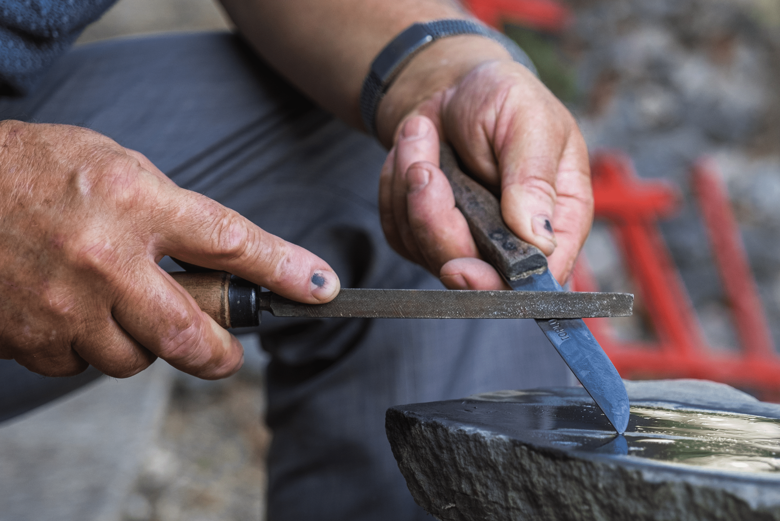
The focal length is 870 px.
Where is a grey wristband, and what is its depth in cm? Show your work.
Pixel: (410, 49)
Edges: (360, 90), (491, 29)
Span in pixels = √((491 - 360)² + (90 - 29)²) = 145 px
True span ≈ 7.0 cm
Depth = focal length · true span / span in pixels = 870 · 7.0 / 145 = 42.0 cm
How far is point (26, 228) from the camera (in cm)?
29.2
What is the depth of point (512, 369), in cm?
45.8
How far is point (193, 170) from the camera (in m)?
0.44
